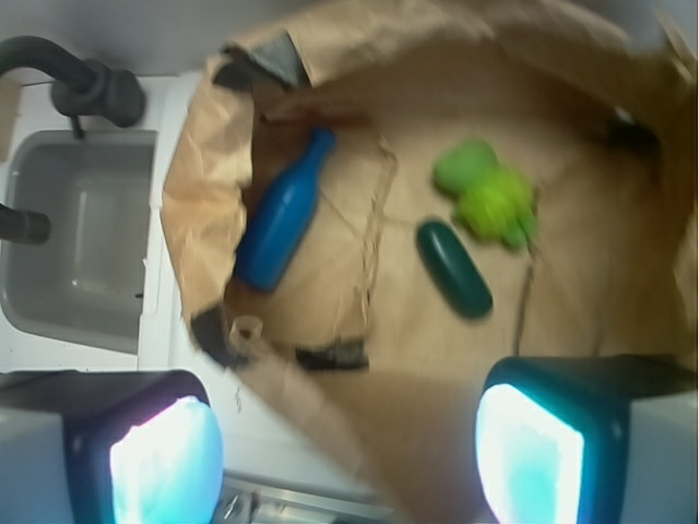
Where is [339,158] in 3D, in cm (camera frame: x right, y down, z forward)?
(0.5, -7.4, 24.6)

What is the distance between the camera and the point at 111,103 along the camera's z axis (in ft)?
0.844

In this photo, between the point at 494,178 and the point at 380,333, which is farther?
the point at 380,333

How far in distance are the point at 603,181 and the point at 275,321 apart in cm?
23.5

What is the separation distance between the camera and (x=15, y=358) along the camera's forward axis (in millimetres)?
301

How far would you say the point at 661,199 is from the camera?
19.1 centimetres

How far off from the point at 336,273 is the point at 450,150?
11.2 cm

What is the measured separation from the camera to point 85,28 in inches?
9.24

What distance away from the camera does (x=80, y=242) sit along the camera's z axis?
1.152ft

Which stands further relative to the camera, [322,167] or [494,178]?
[322,167]

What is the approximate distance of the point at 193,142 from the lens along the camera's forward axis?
0.482 feet

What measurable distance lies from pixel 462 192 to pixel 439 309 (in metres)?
0.077

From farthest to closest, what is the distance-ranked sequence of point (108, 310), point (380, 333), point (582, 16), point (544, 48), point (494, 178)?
1. point (108, 310)
2. point (380, 333)
3. point (494, 178)
4. point (544, 48)
5. point (582, 16)

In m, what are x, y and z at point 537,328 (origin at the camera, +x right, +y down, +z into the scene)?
(0.133, 0.039, 0.229)

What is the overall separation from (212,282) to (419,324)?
0.150m

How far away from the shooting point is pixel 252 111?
5.80 inches

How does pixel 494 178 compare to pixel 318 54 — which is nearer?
pixel 318 54

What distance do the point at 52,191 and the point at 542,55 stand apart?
1.341ft

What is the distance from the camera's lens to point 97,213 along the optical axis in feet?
1.143

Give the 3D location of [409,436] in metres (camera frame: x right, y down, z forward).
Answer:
(0.037, 0.082, 0.172)

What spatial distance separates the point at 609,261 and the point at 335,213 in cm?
18.2

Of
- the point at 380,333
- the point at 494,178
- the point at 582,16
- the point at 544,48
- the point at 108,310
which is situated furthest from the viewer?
the point at 108,310

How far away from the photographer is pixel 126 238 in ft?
1.128
